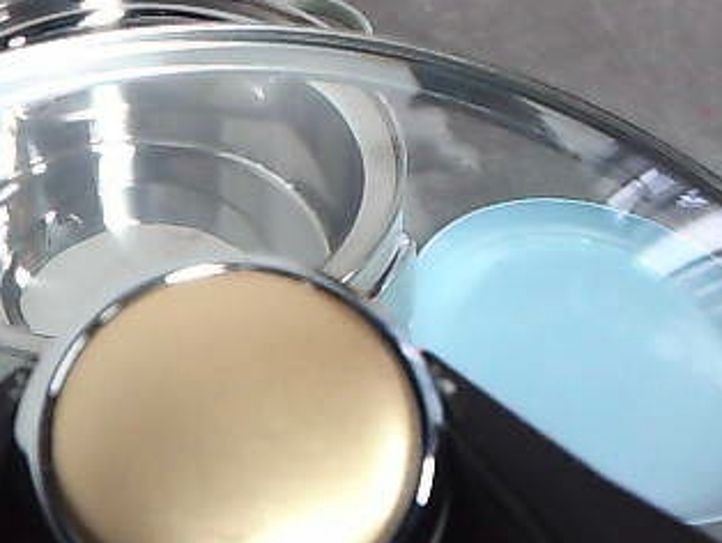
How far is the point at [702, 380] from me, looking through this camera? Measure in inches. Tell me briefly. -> The point at [702, 380] has a depth from the camera of 20.5 in.
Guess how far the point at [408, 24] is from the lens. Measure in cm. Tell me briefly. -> Seen from the camera, the point at [408, 24] lies at a depth of 72.4 cm.
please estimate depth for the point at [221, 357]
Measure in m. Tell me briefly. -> Looking through the camera, the point at [221, 357] is about 0.102 m away.
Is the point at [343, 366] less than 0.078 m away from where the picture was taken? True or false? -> False
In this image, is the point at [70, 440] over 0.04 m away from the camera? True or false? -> True
